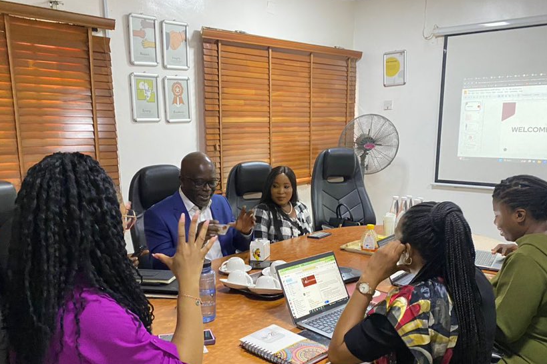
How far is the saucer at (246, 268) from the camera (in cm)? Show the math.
Edge pixels: (219, 268), (250, 266)
Real size across the line of sight: about 13.2 cm
Size in pixels = sqrt((250 - 219)^2 + (268 - 266)^2) = 31 px
Focal length: about 480 px
Depth = focal length * real size / size in pixels = 480 * 13.2 / 31 = 204.4 cm
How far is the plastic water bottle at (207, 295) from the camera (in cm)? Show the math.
Edge pixels: (208, 259), (207, 323)
Real size across the line of sight: about 20.9 cm
Size in pixels = sqrt((208 - 207)^2 + (323 - 259)^2) = 64 px
Depth = focal length * real size / size in pixels = 480 * 20.9 / 64 = 156.8 cm
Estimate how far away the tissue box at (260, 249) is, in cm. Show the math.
Edge pixels: (260, 238), (260, 261)
Real size across the line of sight: about 10.4 cm
Size in pixels = 261 - 238 = 23 px
Depth = focal length * real size / size in pixels = 480 * 10.4 / 23 = 217.0 cm
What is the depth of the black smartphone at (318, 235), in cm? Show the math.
Edge pixels: (308, 236), (330, 232)
Real size across the line of sight: about 13.0 cm
Size in pixels = sqrt((330 - 308)^2 + (236 - 232)^2) = 22 px
Depth = focal length * real size / size in pixels = 480 * 13.0 / 22 = 283.6 cm
